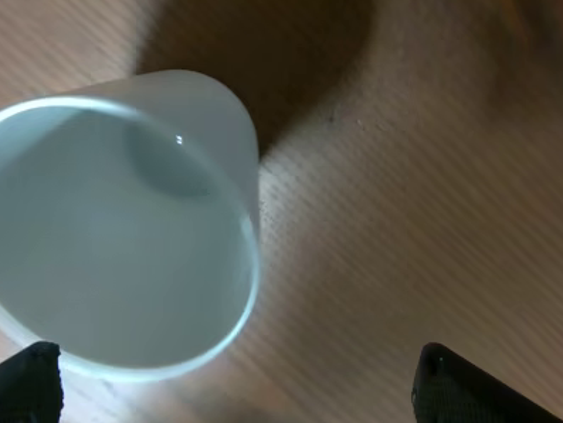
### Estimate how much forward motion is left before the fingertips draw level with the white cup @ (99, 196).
79mm

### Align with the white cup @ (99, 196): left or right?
left

